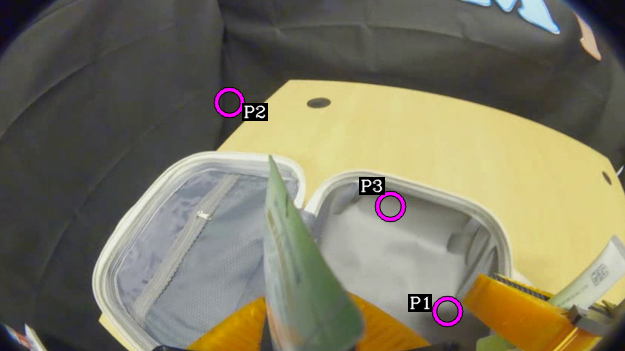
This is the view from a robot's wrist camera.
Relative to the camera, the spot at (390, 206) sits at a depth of 11.6 in.
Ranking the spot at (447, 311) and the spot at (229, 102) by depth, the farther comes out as the spot at (229, 102).
